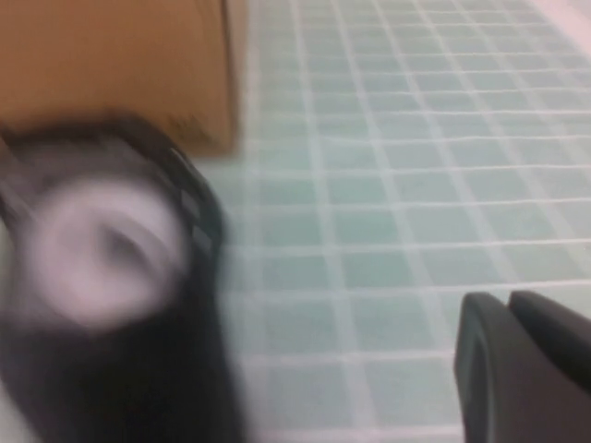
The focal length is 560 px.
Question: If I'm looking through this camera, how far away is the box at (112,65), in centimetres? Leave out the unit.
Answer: 36.0

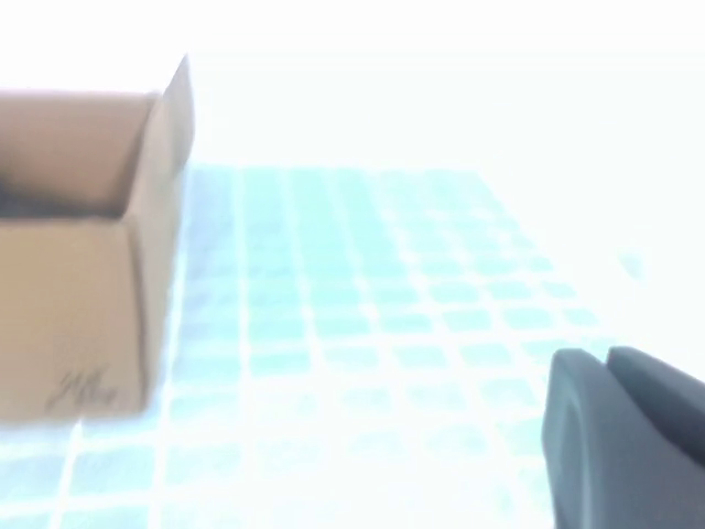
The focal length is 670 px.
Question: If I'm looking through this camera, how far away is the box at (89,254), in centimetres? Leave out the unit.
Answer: 33.6

